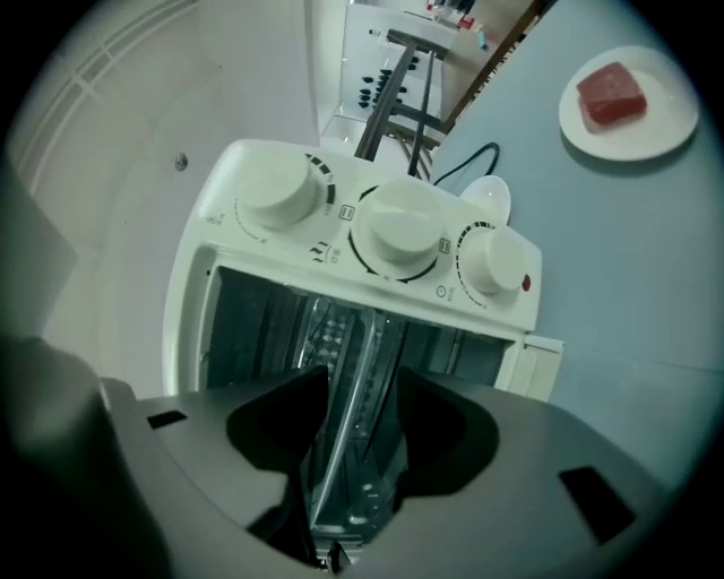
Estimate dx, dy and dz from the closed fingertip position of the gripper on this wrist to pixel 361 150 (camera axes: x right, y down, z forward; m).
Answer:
(-0.002, -0.575, 0.447)

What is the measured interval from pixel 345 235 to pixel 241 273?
0.062 meters

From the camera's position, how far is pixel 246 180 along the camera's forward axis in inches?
2.40

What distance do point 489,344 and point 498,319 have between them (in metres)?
0.064

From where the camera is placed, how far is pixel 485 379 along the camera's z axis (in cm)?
12.7

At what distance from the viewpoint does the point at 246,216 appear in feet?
0.233

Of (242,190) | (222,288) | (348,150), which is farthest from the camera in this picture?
(348,150)

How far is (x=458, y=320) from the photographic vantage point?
91 millimetres

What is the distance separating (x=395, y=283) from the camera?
82 mm

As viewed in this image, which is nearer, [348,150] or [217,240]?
[217,240]

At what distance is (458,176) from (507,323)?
33.8 centimetres

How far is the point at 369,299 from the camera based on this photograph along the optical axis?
0.084m

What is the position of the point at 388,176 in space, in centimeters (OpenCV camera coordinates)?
(1.4, -6.1, 8.5)

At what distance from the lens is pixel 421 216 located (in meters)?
0.074

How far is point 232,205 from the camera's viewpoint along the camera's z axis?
71mm

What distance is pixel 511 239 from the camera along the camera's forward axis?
0.078 meters

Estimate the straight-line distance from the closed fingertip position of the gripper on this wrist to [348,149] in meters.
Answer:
4.040

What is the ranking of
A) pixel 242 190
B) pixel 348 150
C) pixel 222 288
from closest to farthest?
pixel 242 190 < pixel 222 288 < pixel 348 150

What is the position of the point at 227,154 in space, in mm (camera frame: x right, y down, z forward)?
(-82, -80, 71)

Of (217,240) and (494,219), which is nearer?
(217,240)

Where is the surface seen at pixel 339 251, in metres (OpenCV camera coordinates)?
(-0.011, -0.017, 0.079)

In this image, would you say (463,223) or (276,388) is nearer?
(276,388)

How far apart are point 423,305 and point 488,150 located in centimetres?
33.2

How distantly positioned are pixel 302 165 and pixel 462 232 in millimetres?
90

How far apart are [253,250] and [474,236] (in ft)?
0.392

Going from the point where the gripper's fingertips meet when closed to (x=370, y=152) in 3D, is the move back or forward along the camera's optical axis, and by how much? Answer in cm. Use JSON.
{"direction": "forward", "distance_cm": 45.0}

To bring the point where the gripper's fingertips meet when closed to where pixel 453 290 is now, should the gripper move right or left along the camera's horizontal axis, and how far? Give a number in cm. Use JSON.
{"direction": "right", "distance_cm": 5.5}
